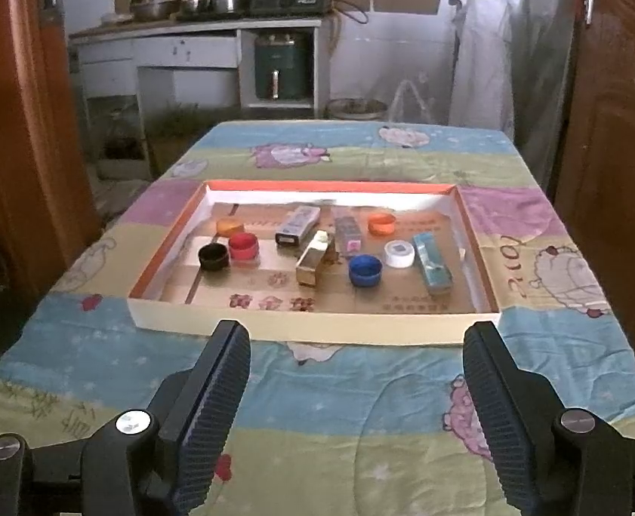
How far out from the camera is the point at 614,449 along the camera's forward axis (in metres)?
0.065

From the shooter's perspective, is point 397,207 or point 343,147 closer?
point 397,207

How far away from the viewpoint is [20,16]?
32.0 centimetres

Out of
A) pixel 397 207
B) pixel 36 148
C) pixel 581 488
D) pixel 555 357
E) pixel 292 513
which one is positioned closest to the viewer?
pixel 581 488

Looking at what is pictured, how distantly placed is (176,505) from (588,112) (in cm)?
123.3

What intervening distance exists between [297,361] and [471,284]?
0.574 feet

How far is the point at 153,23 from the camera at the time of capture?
5.729 ft

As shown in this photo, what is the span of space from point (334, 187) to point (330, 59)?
1864 mm

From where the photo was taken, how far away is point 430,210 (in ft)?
1.714

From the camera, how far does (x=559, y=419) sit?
0.076m

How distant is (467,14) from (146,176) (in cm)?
161.9

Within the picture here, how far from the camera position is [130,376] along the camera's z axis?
1.096 feet

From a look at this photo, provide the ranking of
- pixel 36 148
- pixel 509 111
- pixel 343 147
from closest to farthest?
1. pixel 36 148
2. pixel 343 147
3. pixel 509 111

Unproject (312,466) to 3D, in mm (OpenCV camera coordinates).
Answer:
(-5, 131, 272)

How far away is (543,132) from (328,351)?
57.14 inches

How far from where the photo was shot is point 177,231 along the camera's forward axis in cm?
46.5

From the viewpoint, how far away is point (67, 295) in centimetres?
41.3

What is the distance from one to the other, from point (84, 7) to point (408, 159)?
249.5 cm

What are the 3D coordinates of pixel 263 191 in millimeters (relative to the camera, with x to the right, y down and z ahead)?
(-64, -77, 544)

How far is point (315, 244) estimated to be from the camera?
0.438 metres

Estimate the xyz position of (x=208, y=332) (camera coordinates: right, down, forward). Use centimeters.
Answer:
(-8.9, 6.1, 37.0)

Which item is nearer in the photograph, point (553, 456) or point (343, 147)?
point (553, 456)

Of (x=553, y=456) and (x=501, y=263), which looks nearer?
(x=553, y=456)
